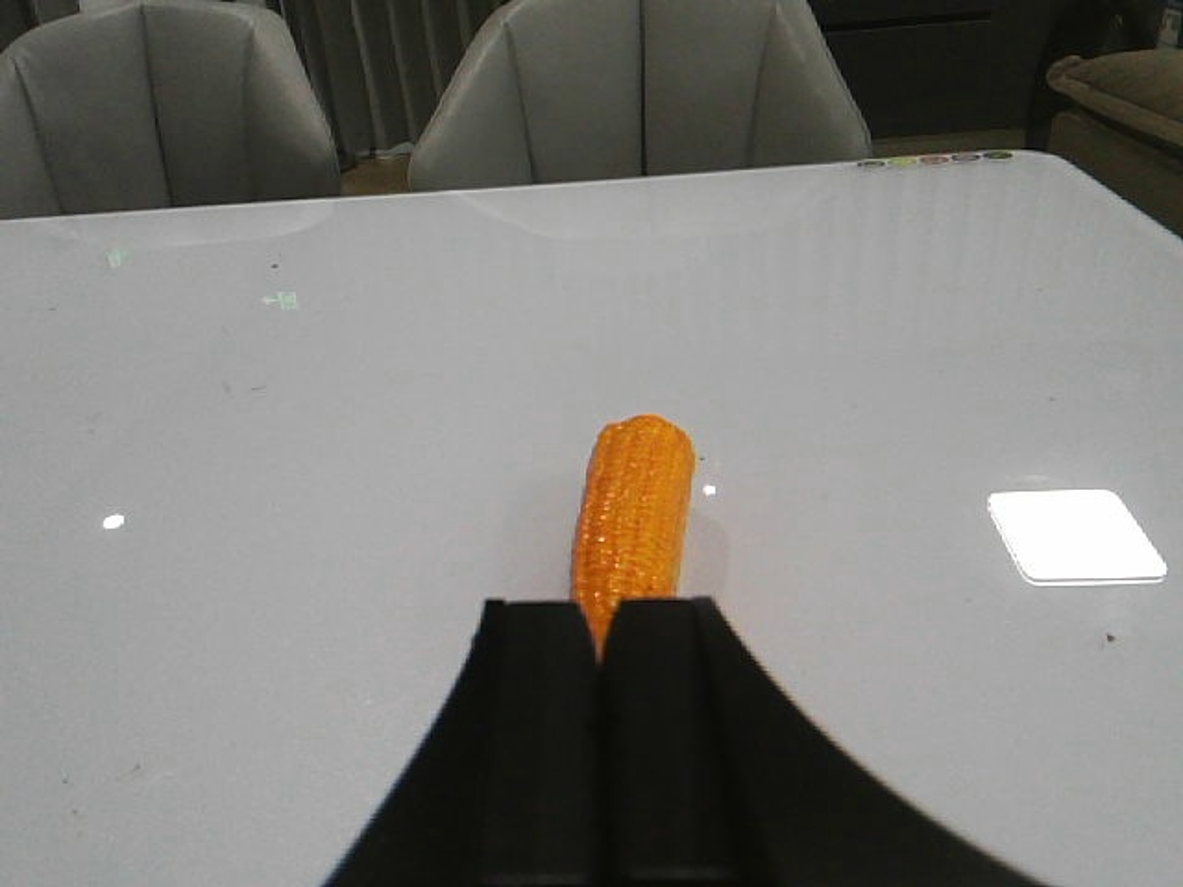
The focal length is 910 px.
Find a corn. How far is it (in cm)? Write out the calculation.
Position in the image: (631, 531)
Edges: (578, 526), (680, 541)
Apparent size = sqrt((680 - 578)**2 + (541 - 526)**2) = 103 px
Real size ~ 4.0 cm
Depth = focal length * real size / apparent size = 910 * 4.0 / 103 = 35.3 cm
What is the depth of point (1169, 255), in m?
0.61
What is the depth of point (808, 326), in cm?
56.6
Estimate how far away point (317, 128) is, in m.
1.07
